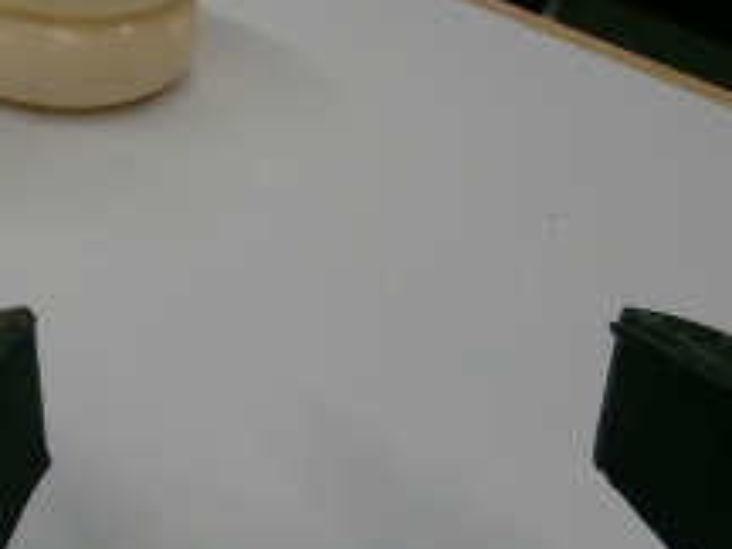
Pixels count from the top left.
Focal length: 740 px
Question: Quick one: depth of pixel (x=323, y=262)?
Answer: about 0.224 m

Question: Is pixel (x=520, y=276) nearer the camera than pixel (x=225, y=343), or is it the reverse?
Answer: pixel (x=225, y=343)

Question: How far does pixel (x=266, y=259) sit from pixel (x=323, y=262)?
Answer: about 0.018 m

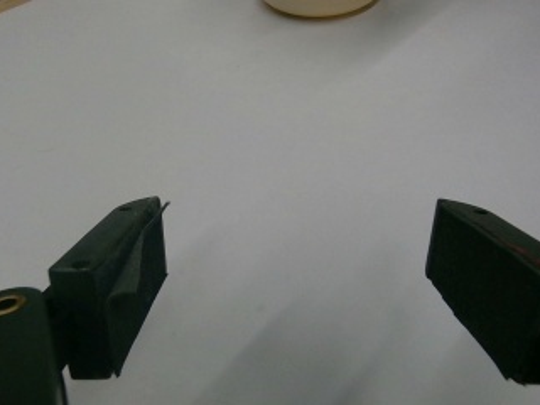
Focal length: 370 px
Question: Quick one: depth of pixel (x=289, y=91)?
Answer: about 0.219 m

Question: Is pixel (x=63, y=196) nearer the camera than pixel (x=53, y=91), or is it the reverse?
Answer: pixel (x=63, y=196)

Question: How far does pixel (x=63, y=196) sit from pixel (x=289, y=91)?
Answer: about 0.137 m

